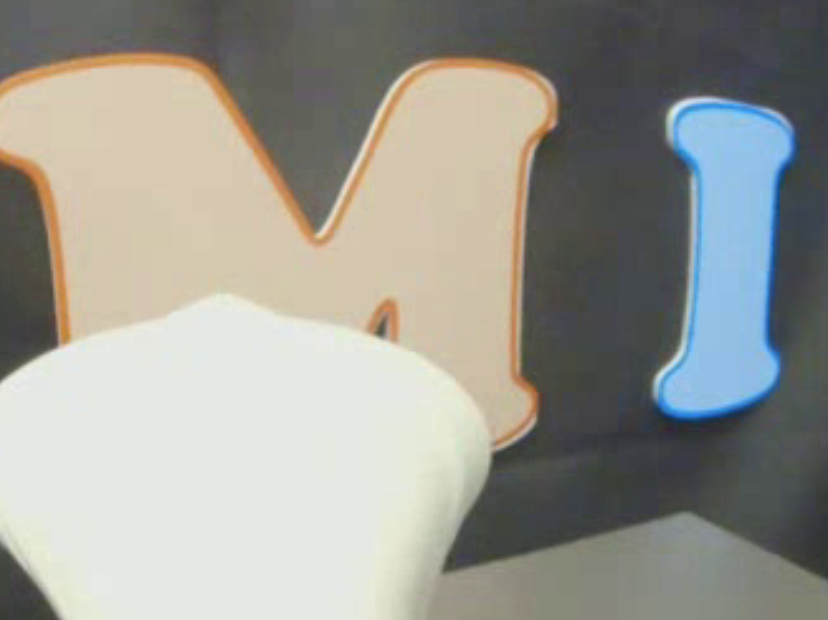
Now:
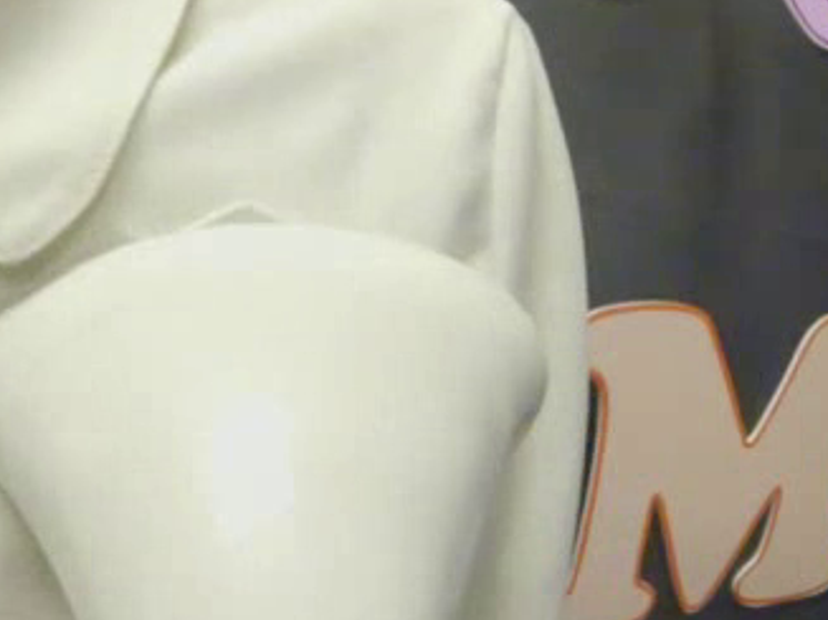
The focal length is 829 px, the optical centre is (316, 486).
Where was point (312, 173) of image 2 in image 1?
out of view
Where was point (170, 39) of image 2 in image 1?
out of view
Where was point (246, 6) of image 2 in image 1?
out of view
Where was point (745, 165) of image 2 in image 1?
out of view
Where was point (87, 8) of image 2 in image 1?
out of view
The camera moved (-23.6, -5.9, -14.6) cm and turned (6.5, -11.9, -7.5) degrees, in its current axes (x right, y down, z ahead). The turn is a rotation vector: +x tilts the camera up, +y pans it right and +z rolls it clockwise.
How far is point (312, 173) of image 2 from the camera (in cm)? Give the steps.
Match in image 1: out of view, so can't triangulate
Depth by eye ≈ 16.5 cm
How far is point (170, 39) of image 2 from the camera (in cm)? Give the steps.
Match in image 1: out of view, so can't triangulate
Depth by eye ≈ 15.9 cm
